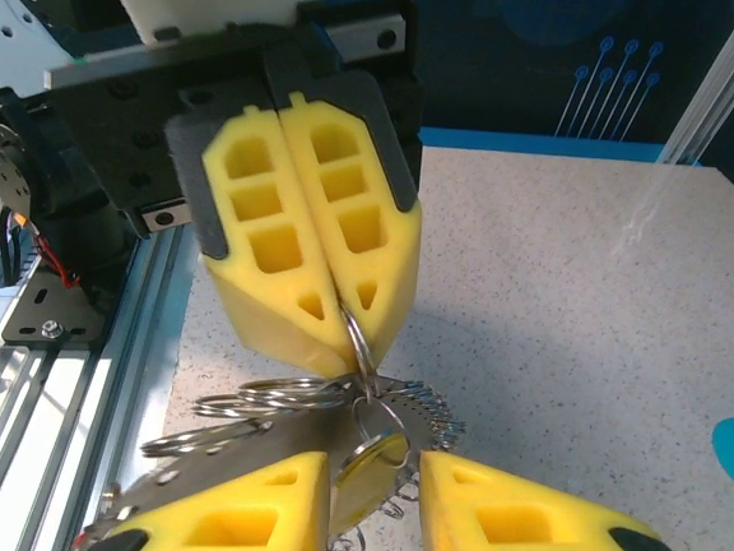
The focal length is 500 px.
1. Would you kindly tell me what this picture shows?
It shows yellow robot gripper fingers around a metal piece with many rings attached, above a pale work surface.
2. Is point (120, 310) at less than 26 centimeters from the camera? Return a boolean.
false
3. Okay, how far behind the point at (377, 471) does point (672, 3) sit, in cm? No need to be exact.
around 53 centimeters
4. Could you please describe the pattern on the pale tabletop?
It is covered in small dark speckles.
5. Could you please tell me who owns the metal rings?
I'm sorry, but I can't tell who owns them from the photo.
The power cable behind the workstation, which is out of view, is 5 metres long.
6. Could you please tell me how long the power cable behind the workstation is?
5 metres
